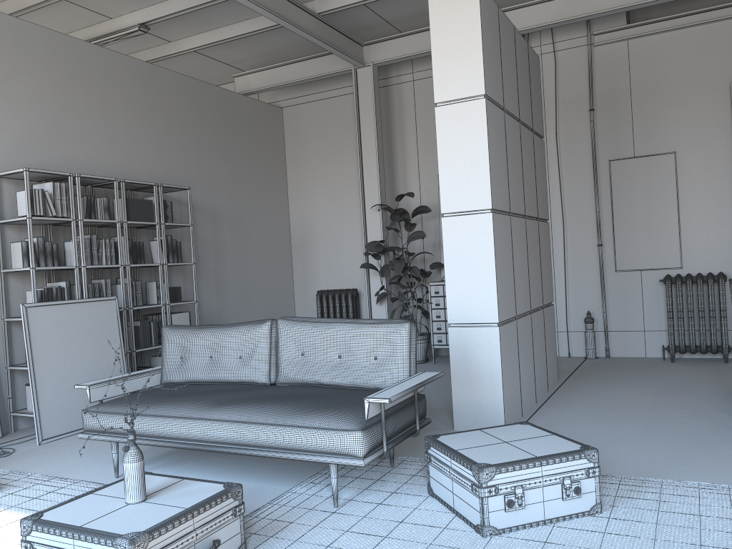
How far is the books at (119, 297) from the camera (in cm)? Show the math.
Edges: (116, 284), (119, 308)
Physical size ≈ 24.1 cm
Apparent size = √((119 − 116)² + (308 − 284)²) = 24 px
Focal length ≈ 630 px
Distance = focal length × physical size ÷ apparent size = 630 × 24.1 ÷ 24 = 632.6 cm
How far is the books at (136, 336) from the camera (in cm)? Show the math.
Edges: (136, 325), (137, 349)
Physical size ≈ 24.3 cm
Apparent size = √((137 − 136)² + (349 − 325)²) = 24 px
Distance = focal length × physical size ÷ apparent size = 630 × 24.3 ÷ 24 = 637.9 cm
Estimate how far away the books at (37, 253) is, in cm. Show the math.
Edges: (36, 236), (38, 267)
Physical size ≈ 26.7 cm
Apparent size = √((38 − 36)² + (267 − 236)²) = 31 px
Distance = focal length × physical size ÷ apparent size = 630 × 26.7 ÷ 31 = 542.6 cm
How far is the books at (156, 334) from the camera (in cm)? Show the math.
Edges: (155, 320), (156, 345)
Physical size ≈ 26.4 cm
Apparent size = √((156 − 155)² + (345 − 320)²) = 25 px
Distance = focal length × physical size ÷ apparent size = 630 × 26.4 ÷ 25 = 665.3 cm
